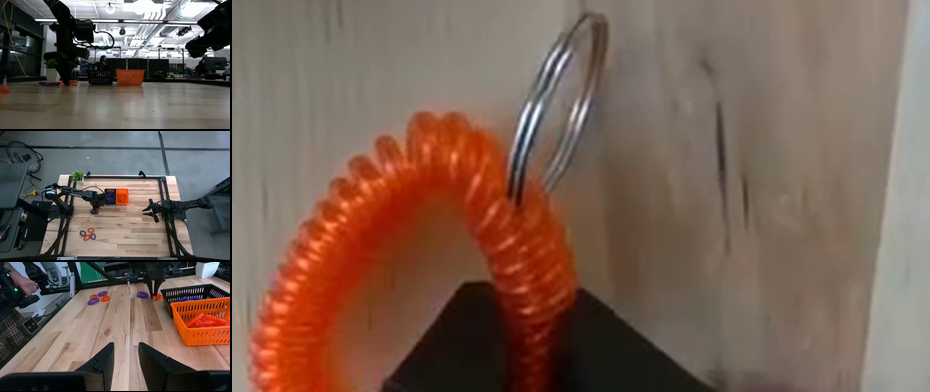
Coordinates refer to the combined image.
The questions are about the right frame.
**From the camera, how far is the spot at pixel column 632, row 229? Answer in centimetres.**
Looks like 10.4 centimetres.

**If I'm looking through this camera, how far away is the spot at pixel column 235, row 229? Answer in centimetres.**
Somewhere near 9.6 centimetres.

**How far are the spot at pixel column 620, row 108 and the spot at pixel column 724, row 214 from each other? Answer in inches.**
My estimate is 0.8 inches.

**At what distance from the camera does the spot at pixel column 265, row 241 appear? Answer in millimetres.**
I'd say 97 millimetres.

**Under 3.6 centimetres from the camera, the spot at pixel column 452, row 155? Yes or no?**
no

